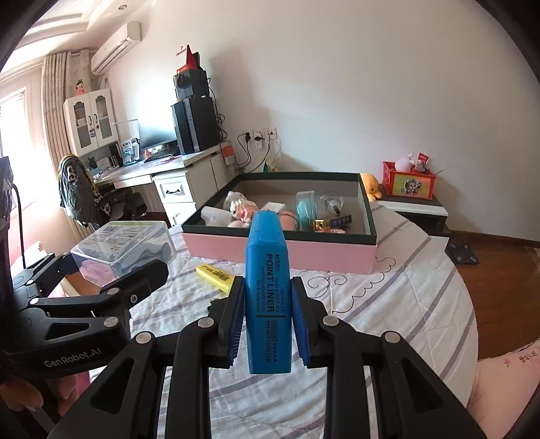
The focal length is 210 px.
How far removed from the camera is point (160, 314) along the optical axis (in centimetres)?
22.6

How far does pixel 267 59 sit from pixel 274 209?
129.0cm

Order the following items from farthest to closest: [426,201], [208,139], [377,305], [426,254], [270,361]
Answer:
[208,139], [426,201], [426,254], [377,305], [270,361]

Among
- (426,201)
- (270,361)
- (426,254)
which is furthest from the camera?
(426,201)

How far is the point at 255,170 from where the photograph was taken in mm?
1489

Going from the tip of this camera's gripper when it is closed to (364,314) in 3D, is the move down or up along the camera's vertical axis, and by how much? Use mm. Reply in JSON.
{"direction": "down", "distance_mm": 53}

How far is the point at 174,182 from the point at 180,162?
143 millimetres

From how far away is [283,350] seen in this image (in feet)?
0.311

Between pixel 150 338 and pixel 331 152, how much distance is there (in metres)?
1.418

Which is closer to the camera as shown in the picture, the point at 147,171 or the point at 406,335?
the point at 406,335

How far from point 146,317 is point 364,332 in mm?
259

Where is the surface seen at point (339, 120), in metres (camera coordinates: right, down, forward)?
(0.468, -0.708, 1.140)

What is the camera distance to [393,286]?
215mm

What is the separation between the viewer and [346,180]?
1.348ft

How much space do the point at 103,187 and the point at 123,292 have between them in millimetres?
1997

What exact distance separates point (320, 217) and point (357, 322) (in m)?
0.215

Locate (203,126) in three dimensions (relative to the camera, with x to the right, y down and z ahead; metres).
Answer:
(-0.411, -0.680, 1.189)

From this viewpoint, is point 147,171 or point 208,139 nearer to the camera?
point 147,171

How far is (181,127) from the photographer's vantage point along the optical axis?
112.6 centimetres

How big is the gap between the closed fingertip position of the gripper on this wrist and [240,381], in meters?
0.106

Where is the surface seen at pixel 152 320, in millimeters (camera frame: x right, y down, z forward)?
(-143, 113, 217)

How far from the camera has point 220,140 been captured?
145.1cm

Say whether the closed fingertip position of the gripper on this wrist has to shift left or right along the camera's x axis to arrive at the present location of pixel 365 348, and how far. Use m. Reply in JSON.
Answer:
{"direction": "right", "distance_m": 0.036}

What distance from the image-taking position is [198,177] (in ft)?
3.868

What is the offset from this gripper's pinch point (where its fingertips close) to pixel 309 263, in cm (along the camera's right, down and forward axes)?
(5.5, 0.5, 13.4)

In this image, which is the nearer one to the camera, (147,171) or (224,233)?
(224,233)

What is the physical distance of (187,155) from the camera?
120.0cm
